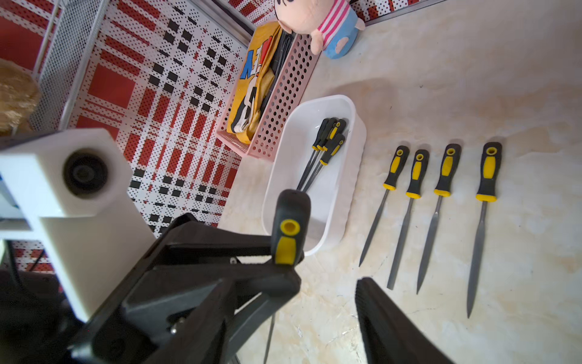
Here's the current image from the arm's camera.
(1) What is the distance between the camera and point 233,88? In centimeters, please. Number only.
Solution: 65.1
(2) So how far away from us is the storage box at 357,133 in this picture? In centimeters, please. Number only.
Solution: 31.5
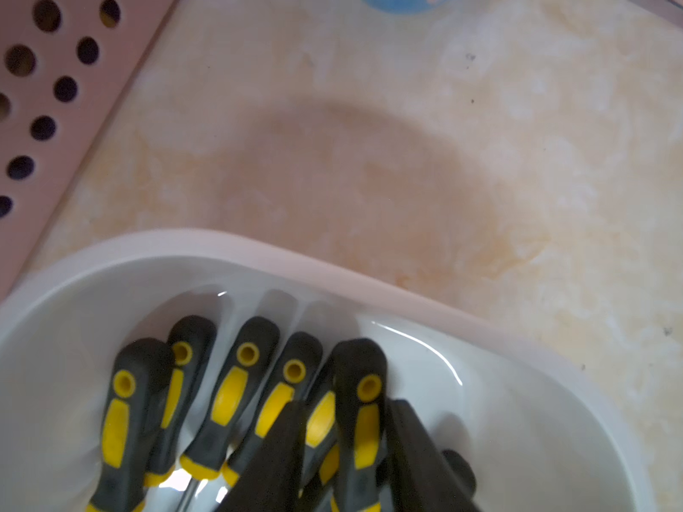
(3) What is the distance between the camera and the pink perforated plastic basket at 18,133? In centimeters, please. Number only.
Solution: 9.3
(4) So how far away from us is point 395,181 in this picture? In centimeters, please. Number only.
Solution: 13.1
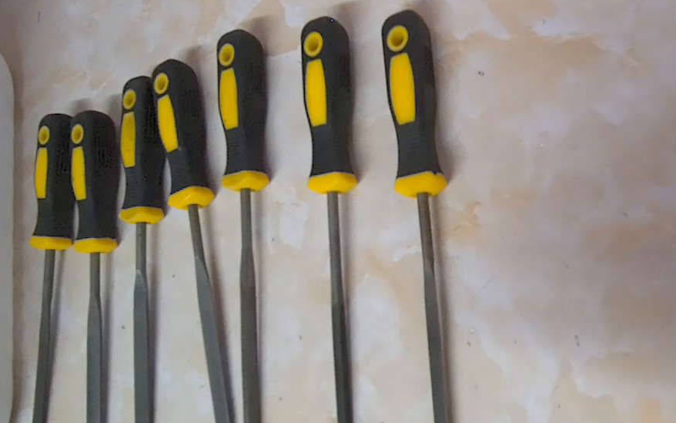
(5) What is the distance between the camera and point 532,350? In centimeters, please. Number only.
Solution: 15.3
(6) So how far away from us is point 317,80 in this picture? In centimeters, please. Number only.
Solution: 20.1
